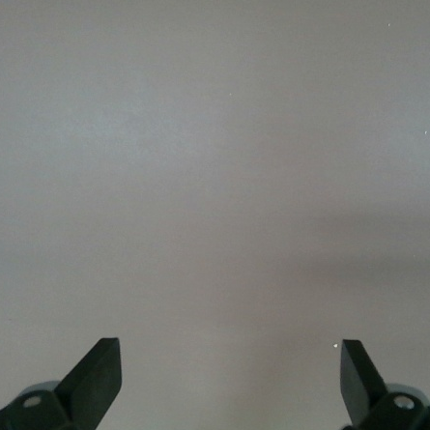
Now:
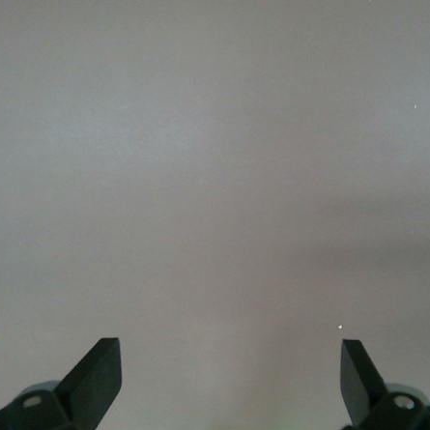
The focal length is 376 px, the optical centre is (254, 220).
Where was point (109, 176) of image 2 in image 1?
[117, 177]
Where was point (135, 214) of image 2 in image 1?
[140, 217]
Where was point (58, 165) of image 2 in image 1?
[66, 163]
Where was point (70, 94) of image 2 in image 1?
[84, 93]
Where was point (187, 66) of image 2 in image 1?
[204, 74]
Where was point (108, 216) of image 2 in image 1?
[112, 217]
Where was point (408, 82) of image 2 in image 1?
[420, 108]
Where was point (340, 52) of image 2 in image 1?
[356, 73]
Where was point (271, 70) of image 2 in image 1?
[286, 85]
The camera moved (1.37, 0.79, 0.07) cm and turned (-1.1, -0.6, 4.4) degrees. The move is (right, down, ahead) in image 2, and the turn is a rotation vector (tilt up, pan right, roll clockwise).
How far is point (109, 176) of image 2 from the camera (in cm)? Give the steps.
Same point in image 1: (117, 177)
Lens distortion: small
Without the rotation = (117, 177) rotated by (1.1, 0.6, -4.4) degrees = (118, 180)
Parallax in x = 118 - 109 = 9 px, too small to triangulate
Depth: about 62.5 cm
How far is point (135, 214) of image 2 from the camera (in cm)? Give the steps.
Same point in image 1: (140, 217)
Lens distortion: small
Without the rotation = (140, 217) rotated by (1.1, 0.6, -4.4) degrees = (144, 218)
Parallax in x = 144 - 135 = 9 px, too small to triangulate
Depth: about 63.5 cm
